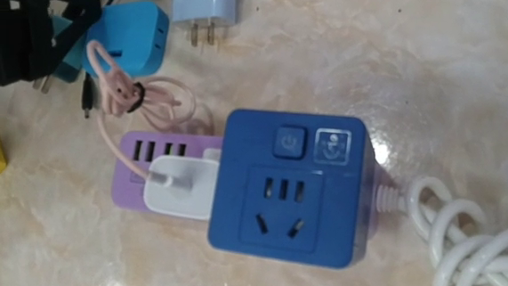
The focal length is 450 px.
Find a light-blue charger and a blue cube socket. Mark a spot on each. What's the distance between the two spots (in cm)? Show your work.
Light-blue charger: pixel (131, 29), depth ≈ 32.2 cm
Blue cube socket: pixel (295, 186), depth ≈ 17.5 cm
Offset across the image ≈ 14.4 cm
Depth offset = 32.2 - 17.5 = 14.7 cm
Total distance = √(offset across the image² + depth offset²) = √(14.4² + 14.7²) = 20.6 cm
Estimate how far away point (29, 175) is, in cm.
33.4
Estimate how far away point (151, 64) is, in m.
0.315
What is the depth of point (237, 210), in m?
0.178
